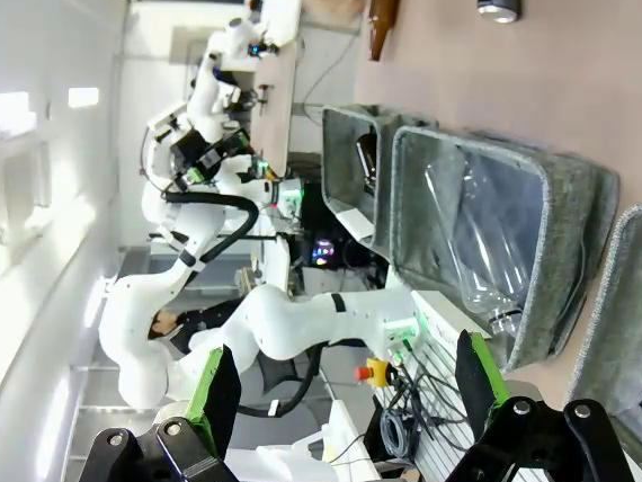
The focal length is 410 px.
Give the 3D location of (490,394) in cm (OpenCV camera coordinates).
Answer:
(4.7, 4.3, 10.2)

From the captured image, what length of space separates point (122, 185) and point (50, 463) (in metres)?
3.97

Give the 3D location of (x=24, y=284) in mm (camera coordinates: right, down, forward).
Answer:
(-2127, 290, 2375)

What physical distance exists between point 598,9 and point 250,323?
83.9cm

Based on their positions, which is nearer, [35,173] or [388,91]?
[388,91]

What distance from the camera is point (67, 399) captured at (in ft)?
9.18

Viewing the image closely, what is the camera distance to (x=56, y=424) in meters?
2.49

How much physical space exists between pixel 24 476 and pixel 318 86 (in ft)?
9.85

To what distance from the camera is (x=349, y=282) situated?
10.145 ft

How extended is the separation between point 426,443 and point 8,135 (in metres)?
2.99

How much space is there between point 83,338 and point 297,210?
2913 mm

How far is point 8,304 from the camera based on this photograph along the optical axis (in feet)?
6.90

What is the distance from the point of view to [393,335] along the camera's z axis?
0.93 metres

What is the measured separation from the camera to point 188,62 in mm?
4922

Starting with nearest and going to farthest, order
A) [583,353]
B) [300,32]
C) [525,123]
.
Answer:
[583,353], [525,123], [300,32]

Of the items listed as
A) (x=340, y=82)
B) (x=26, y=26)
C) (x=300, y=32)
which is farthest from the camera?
(x=26, y=26)

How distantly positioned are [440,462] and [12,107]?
315.2 cm

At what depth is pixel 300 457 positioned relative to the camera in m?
1.08

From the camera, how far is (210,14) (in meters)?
4.72

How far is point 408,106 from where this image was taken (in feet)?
2.40

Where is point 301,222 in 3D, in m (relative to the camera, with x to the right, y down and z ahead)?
(-0.103, -0.097, 2.139)

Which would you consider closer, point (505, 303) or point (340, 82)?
point (505, 303)

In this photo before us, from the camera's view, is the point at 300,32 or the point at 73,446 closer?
the point at 300,32
